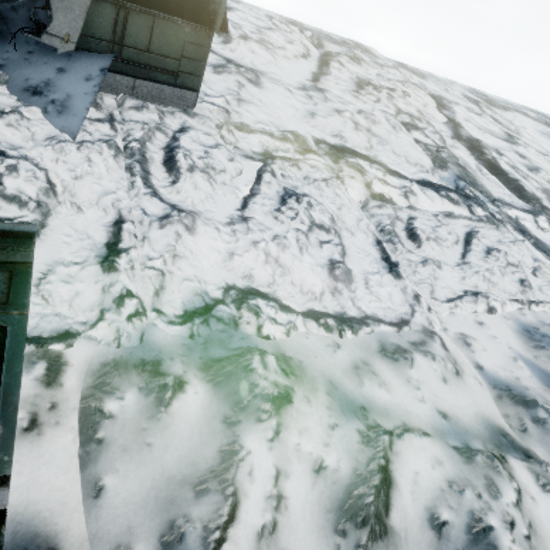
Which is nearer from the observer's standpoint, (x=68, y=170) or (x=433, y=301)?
(x=68, y=170)

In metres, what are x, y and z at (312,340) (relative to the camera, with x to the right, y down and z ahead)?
(0.71, 1.14, 8.45)

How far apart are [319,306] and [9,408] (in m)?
7.23

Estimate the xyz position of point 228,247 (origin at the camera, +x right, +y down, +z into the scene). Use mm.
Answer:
(-934, -626, 9550)

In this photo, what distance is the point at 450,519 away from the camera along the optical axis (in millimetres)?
6430

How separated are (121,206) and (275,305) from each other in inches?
146

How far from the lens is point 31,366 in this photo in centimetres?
621

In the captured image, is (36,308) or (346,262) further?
(346,262)

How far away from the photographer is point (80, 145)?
988 cm

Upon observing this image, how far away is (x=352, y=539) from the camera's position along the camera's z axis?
5.92 m

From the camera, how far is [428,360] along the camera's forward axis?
349 inches

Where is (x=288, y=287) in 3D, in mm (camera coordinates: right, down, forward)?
(303, 194, 9431)

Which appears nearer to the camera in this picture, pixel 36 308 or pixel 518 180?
pixel 36 308

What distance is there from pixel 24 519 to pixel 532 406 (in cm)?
828

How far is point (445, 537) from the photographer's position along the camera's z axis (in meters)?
6.31

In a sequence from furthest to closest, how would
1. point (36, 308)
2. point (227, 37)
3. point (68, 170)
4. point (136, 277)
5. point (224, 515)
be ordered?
point (227, 37) → point (68, 170) → point (136, 277) → point (36, 308) → point (224, 515)

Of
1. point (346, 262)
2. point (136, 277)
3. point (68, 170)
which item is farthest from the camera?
point (346, 262)

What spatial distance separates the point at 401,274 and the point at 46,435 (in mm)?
7980

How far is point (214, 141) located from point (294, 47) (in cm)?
1409

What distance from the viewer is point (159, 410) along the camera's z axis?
6187mm

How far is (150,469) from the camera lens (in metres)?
5.81

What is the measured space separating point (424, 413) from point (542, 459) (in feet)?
7.91

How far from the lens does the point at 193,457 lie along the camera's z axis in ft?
19.6
